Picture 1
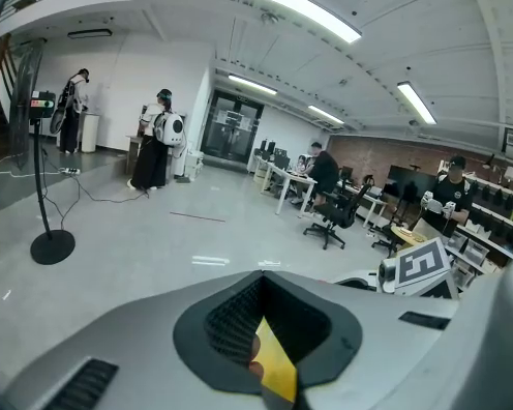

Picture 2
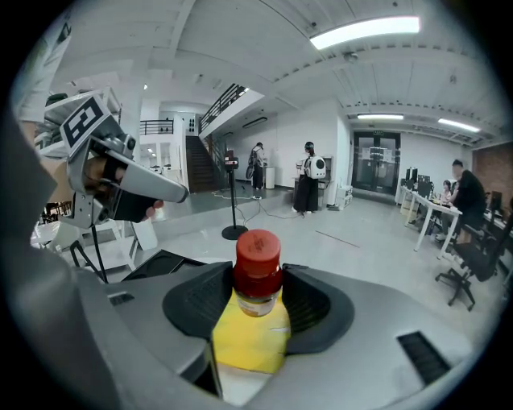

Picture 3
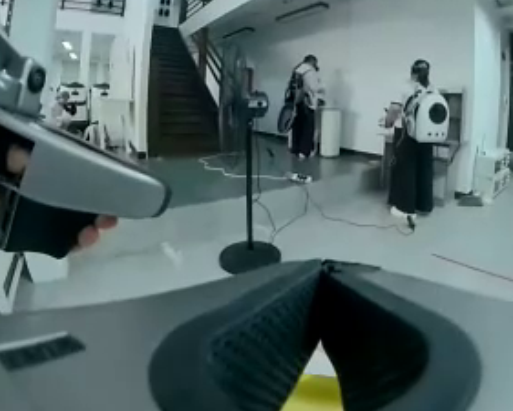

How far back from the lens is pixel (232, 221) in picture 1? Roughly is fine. That's 2.2 m.
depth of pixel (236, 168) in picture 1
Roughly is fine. I'd estimate 5.3 m.
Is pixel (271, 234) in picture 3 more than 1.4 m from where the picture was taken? Yes
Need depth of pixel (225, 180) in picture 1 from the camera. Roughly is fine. About 4.0 m.
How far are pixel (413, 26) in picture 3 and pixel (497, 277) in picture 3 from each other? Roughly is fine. Best guess: 3.0 m.
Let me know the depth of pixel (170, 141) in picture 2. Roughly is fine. It's roughly 5.6 m from the lens.
